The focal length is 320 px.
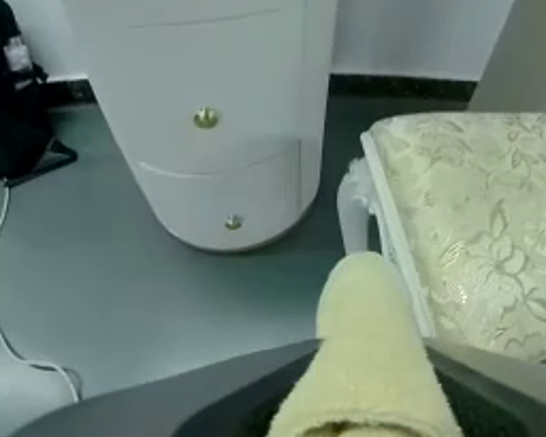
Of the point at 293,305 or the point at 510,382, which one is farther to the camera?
the point at 293,305

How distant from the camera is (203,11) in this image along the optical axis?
0.935 feet

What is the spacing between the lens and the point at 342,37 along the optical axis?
810mm

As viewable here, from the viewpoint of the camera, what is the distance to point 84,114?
0.968 m

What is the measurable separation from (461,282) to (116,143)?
3.057 feet

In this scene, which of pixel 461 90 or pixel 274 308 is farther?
pixel 461 90

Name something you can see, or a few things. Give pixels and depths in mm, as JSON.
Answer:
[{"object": "cloth", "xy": [365, 412], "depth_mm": 65}, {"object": "seat", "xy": [523, 220], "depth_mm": 201}]

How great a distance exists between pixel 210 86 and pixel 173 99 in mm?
46

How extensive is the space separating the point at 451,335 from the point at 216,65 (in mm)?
340

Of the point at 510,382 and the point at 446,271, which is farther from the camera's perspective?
the point at 446,271

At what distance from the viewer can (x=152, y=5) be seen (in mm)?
273

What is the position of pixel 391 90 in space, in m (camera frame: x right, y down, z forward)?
(0.368, -0.418, 0.936)

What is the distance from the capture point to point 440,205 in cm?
22.3

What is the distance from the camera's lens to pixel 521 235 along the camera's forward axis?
7.69 inches

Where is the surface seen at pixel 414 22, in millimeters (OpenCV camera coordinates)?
(374, -563, 745)

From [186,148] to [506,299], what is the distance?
1.320ft

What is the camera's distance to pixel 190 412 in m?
0.073

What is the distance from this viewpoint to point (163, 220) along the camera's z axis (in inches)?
25.90
